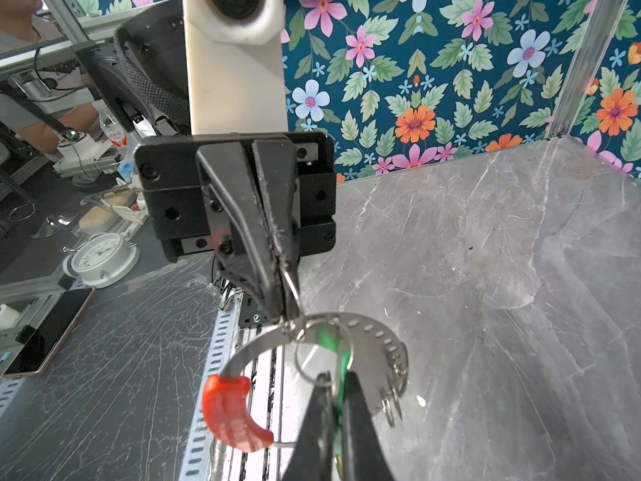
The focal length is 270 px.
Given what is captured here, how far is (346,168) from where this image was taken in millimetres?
758

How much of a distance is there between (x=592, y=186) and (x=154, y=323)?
35.31 inches

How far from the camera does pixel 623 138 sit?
0.53m

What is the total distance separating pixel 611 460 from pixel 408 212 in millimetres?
431

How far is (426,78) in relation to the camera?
0.61m

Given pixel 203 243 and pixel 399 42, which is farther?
pixel 399 42

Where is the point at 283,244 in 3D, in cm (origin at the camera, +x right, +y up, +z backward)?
(-1.3, -0.1, -9.9)

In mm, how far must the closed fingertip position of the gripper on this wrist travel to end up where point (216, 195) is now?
86

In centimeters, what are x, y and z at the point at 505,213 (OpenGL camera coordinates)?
(37.0, 5.0, -51.9)

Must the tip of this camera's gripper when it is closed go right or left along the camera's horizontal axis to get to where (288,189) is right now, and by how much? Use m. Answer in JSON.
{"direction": "left", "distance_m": 0.018}

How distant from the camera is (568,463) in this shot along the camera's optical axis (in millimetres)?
282

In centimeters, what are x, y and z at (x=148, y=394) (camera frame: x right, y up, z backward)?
(-26.3, -22.1, -43.8)

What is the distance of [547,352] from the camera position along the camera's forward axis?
35.2 cm

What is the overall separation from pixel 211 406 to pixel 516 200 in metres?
0.63

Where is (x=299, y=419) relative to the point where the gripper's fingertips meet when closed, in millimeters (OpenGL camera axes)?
(-31, -177, -276)

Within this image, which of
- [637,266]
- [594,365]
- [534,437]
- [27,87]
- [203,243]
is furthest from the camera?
[27,87]

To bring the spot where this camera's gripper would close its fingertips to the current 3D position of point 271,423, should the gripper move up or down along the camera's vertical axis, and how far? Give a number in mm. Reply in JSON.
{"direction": "down", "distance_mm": 184}

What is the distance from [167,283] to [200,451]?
315 mm

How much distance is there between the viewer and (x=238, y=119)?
0.489ft

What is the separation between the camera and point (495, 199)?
54.9 cm

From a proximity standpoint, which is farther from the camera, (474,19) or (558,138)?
(558,138)

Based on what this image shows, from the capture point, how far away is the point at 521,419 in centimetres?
31.5

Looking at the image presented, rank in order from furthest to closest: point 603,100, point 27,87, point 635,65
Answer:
point 27,87, point 603,100, point 635,65

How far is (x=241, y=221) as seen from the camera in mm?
102

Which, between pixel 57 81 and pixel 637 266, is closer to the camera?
pixel 637 266

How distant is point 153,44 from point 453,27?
2.041 feet

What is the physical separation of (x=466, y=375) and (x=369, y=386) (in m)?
0.33
